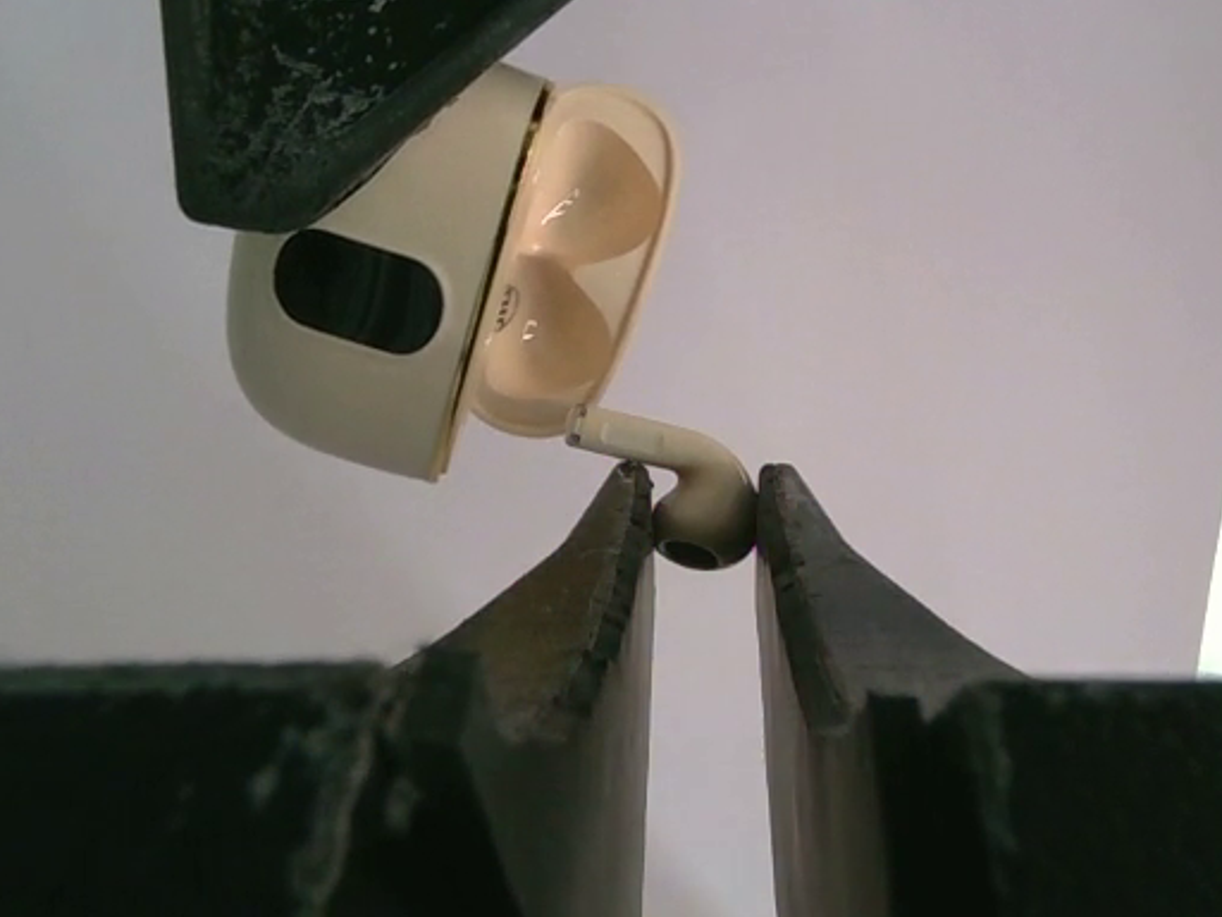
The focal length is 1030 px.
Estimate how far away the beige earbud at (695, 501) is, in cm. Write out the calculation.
Actual span ≈ 2.6 cm
Edges: (622, 414), (742, 556)
Span in the image = √((742 − 622)² + (556 − 414)²) = 186 px
Distance from the camera = focal length × actual span / span in the image = 1030 × 2.6 / 186 = 14.4 cm
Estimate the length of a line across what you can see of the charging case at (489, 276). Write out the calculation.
Actual span ≈ 6.2 cm
Edges: (269, 421), (676, 154)
Span in the image = √((676 − 269)² + (421 − 154)²) = 487 px
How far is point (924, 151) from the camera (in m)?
0.750
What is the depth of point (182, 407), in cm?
65.1
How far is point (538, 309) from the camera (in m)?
0.142
